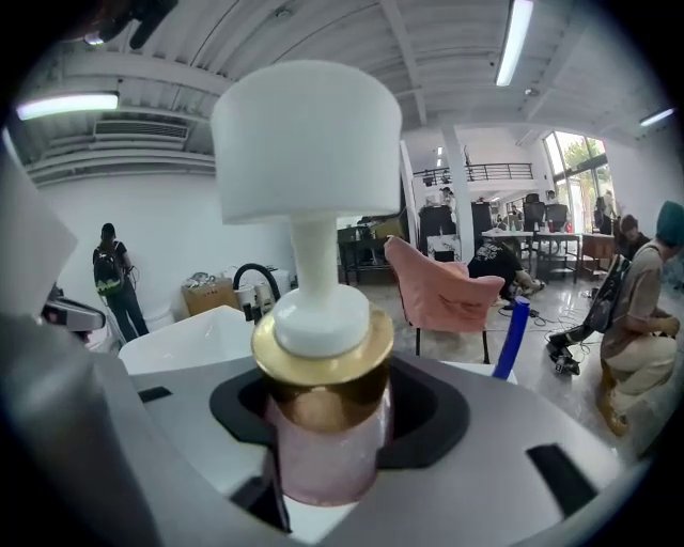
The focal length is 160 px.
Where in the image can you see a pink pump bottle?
[322, 439]

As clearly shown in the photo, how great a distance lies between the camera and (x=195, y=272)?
2.101 metres

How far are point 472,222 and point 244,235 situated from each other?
4.112 metres

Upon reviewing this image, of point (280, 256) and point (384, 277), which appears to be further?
point (280, 256)

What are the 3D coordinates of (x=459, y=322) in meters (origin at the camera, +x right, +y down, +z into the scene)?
(0.725, 0.323, 0.855)

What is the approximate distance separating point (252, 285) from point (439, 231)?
3.318 meters

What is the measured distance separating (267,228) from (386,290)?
284.1 centimetres

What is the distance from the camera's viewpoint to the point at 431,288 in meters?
0.856

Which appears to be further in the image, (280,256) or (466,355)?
(280,256)

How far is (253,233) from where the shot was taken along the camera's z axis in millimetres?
3105

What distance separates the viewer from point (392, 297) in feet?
7.367

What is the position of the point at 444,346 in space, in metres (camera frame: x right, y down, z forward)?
(0.893, 0.673, 1.209)

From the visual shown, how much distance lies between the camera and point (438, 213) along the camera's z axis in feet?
8.138

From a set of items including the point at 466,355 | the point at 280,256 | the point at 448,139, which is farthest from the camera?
the point at 280,256

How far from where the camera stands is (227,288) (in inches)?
73.70

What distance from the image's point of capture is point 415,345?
1233mm

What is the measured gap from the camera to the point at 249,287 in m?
2.427

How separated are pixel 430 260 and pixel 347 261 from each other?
2.374 meters
